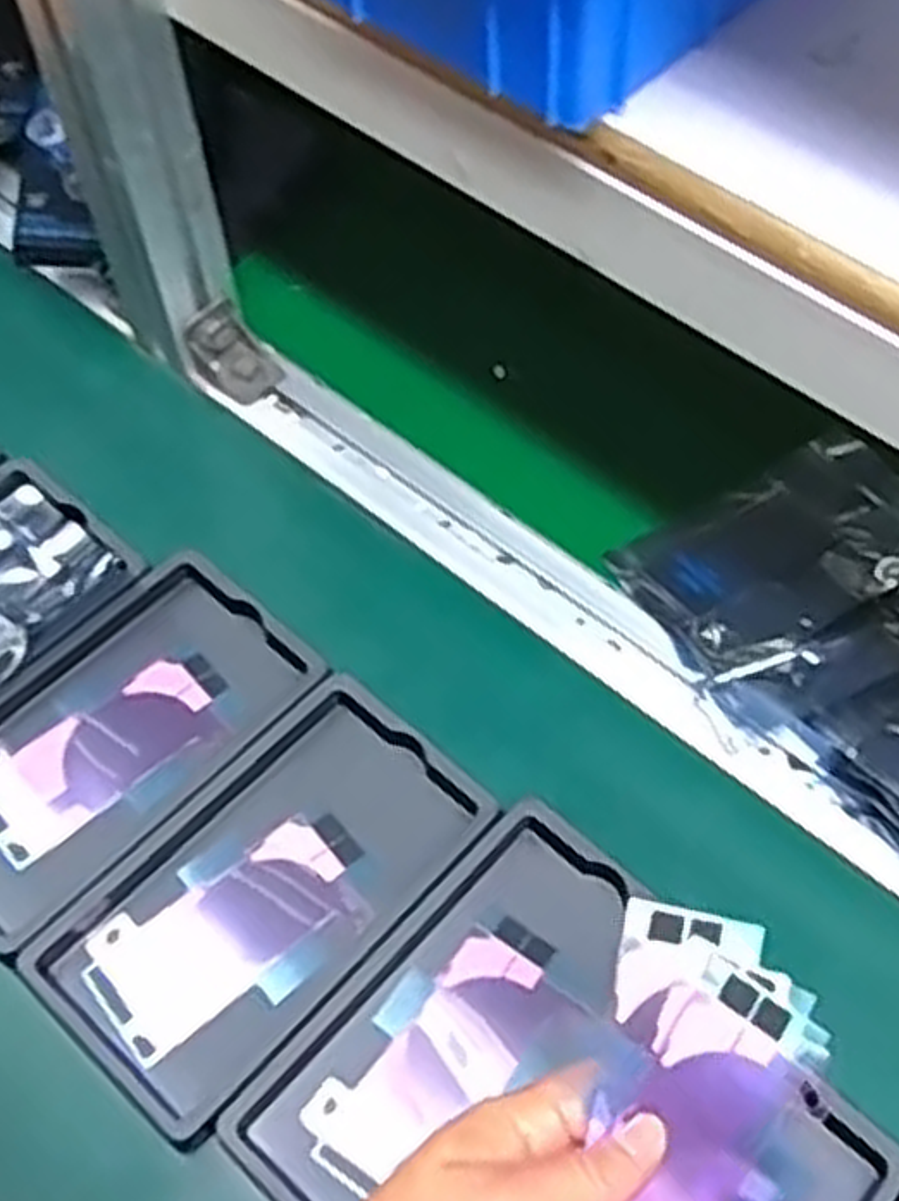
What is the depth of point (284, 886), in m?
0.46
